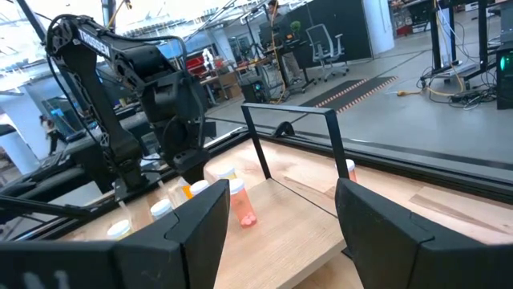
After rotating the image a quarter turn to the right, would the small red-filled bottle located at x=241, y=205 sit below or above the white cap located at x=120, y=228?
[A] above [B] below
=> B
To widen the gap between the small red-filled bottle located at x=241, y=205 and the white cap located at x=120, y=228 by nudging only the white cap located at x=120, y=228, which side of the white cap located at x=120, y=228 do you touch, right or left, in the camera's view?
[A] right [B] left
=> A
